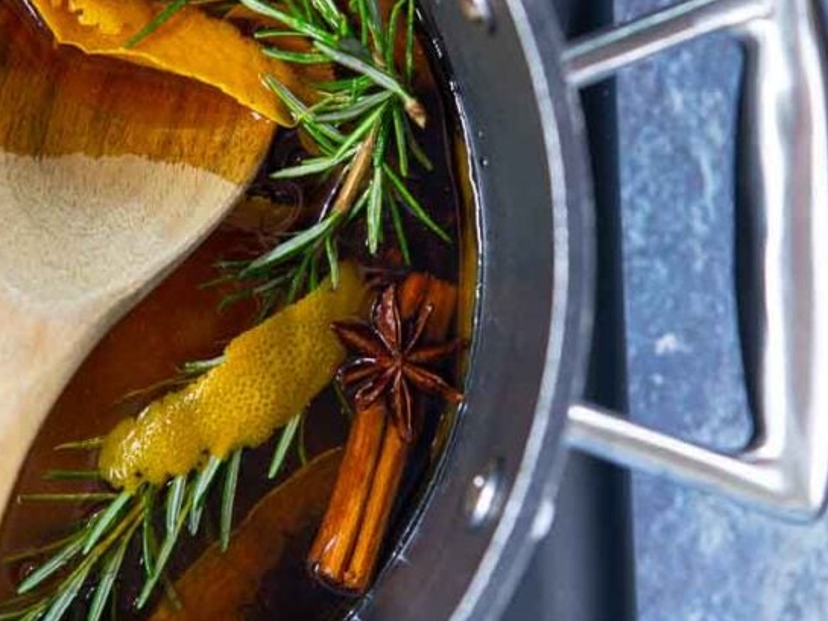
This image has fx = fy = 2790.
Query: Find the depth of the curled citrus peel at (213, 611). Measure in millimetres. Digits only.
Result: 618
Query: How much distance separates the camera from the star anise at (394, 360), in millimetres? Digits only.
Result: 607
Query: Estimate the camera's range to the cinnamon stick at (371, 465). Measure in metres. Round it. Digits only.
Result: 0.61
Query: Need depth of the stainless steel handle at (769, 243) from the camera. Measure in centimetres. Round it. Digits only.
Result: 57
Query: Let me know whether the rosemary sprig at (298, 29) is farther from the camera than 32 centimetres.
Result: yes
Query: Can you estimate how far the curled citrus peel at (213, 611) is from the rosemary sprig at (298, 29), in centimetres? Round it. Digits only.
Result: 13
